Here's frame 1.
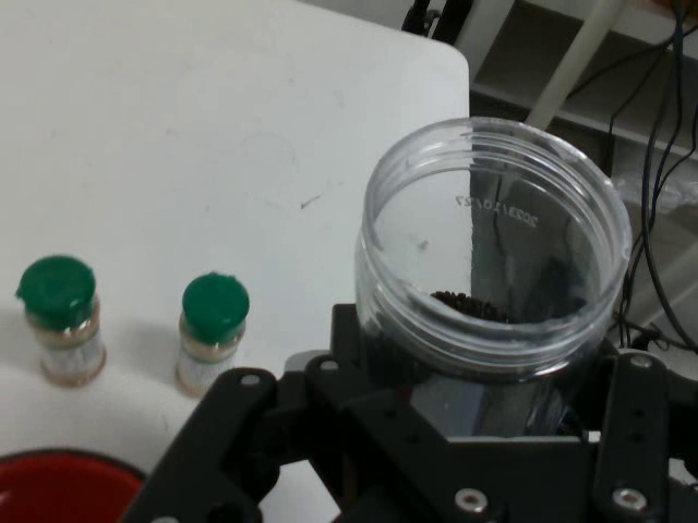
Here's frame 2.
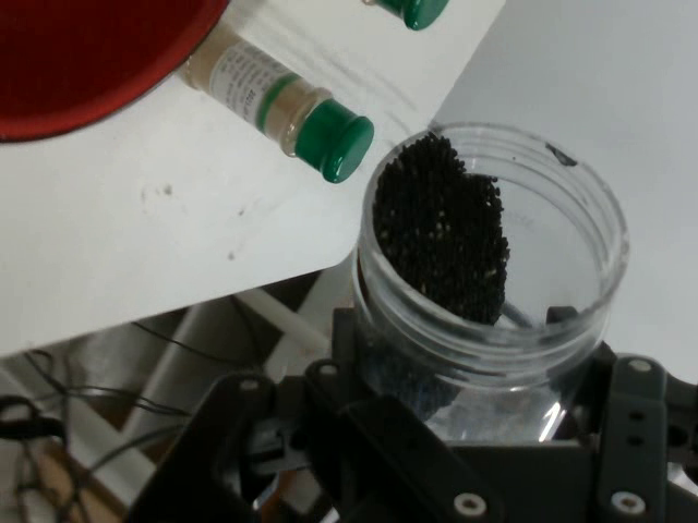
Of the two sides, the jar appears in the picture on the right.
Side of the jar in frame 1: left.
